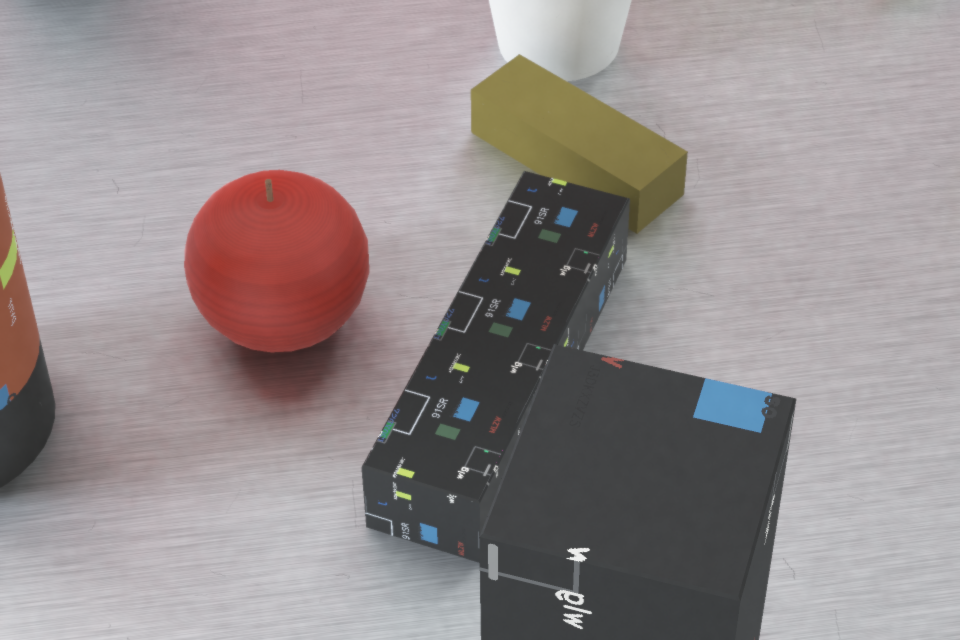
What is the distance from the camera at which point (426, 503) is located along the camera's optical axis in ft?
2.574

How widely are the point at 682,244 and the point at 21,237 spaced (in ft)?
0.939

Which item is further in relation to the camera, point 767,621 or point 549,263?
point 549,263

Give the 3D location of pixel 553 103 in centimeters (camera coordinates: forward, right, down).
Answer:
(93.7, 3.2, -9.6)

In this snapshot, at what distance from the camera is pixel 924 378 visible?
860mm

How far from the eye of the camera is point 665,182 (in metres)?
0.913

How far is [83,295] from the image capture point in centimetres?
89.6

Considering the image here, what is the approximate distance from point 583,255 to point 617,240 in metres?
0.028

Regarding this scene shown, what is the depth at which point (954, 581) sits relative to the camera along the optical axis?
79.2 centimetres

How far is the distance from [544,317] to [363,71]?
0.212 m

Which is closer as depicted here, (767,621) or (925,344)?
(767,621)

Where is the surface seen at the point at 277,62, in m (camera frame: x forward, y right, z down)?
(0.997, -0.095, -0.121)

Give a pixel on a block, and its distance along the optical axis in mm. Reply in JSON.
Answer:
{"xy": [577, 138], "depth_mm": 921}

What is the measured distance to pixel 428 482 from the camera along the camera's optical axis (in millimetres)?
778

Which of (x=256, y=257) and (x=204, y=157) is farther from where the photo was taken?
(x=204, y=157)

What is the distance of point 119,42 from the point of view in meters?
1.008

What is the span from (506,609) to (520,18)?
1.462 feet

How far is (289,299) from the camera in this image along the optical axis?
2.715ft
